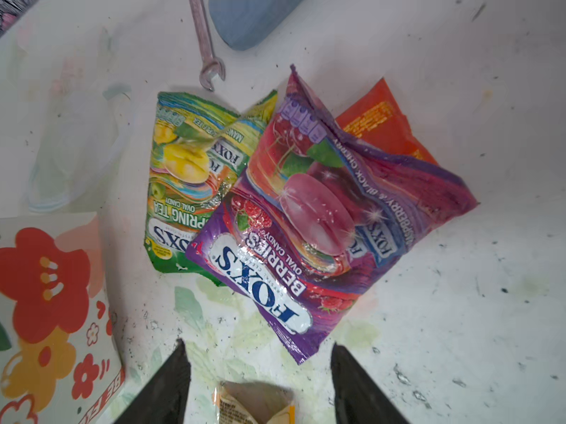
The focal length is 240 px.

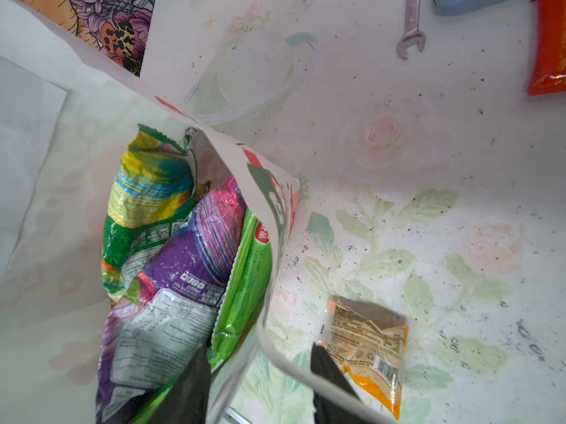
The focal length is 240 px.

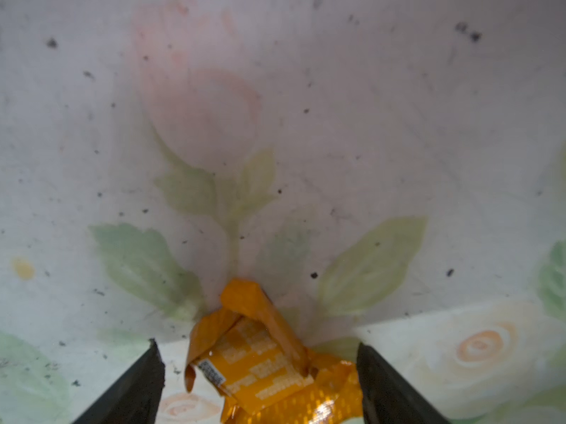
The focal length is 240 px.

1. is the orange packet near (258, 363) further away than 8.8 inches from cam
no
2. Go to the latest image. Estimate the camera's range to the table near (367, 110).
3 inches
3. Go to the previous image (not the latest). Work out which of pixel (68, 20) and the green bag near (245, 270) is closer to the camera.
the green bag near (245, 270)
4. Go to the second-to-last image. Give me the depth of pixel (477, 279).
10 inches
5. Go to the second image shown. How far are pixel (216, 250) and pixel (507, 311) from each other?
10 inches
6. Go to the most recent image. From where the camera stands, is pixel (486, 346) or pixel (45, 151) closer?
pixel (45, 151)
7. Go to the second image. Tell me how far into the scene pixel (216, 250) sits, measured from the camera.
5 inches
